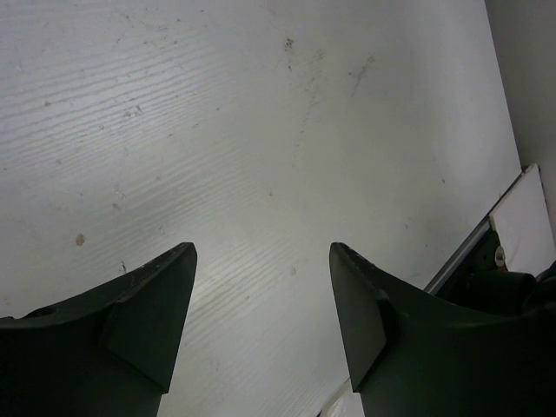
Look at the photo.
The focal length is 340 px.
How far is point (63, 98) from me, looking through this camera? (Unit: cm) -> Its depth is about 17.1 centimetres.
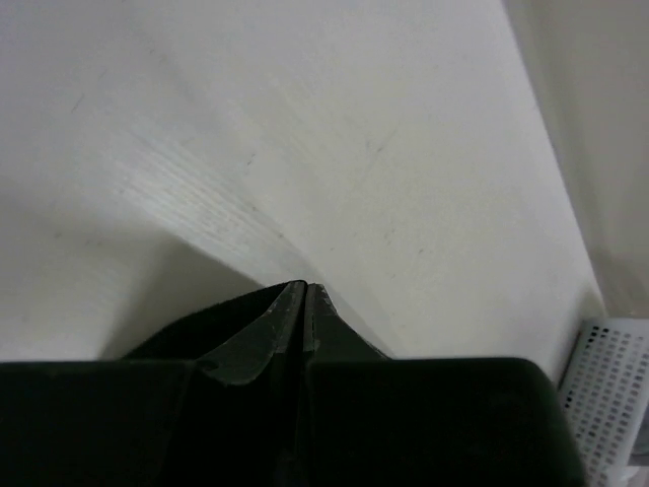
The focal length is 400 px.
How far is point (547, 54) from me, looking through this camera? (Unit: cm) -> Its depth is about 36.0 centimetres.
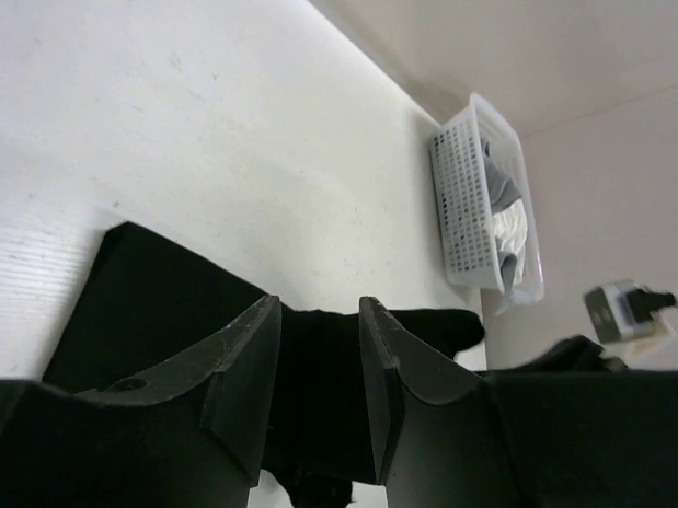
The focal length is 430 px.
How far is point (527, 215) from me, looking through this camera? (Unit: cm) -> Its depth is about 86.1 centimetres.
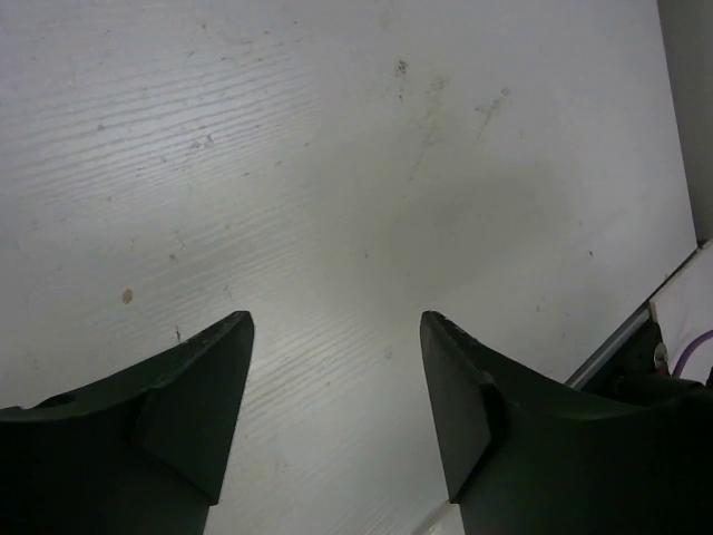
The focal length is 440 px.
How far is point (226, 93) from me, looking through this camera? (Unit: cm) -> Its depth is about 20.4 centimetres.
